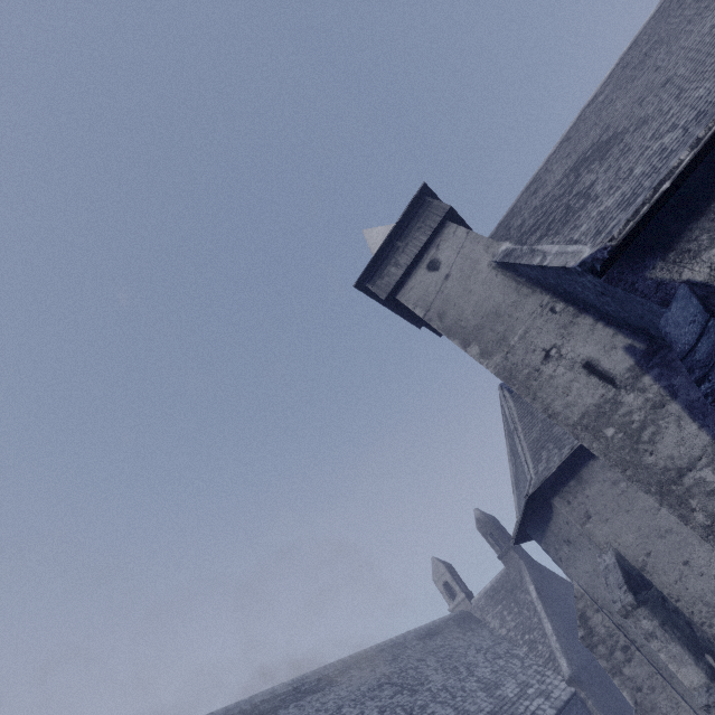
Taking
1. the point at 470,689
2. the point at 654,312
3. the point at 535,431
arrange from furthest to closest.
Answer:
the point at 470,689 > the point at 535,431 > the point at 654,312

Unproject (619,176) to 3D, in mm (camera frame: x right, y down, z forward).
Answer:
(5073, -3498, 6851)

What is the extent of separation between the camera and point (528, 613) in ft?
70.2

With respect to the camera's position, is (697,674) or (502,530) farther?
(502,530)

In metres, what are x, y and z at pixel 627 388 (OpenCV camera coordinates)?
(5.45, 0.62, 7.14)

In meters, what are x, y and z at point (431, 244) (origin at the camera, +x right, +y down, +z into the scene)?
(2.58, -3.87, 12.19)

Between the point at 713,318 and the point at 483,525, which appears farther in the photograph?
the point at 483,525

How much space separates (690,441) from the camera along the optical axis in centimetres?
627

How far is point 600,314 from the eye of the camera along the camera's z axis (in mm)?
7876

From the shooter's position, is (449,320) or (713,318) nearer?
(713,318)

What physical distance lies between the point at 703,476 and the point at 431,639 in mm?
21271

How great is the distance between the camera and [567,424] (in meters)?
7.70

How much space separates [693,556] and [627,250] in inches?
325

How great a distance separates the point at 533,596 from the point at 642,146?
80.0ft

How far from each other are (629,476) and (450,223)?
8678 millimetres

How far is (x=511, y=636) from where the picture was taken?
2144cm

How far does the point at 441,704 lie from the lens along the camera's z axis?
578 inches

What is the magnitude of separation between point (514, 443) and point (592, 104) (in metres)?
11.4

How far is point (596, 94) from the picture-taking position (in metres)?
11.0

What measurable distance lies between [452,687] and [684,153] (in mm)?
20741

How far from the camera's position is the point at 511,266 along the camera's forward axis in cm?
920

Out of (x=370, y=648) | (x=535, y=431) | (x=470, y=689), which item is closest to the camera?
(x=535, y=431)

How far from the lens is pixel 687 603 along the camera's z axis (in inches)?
337
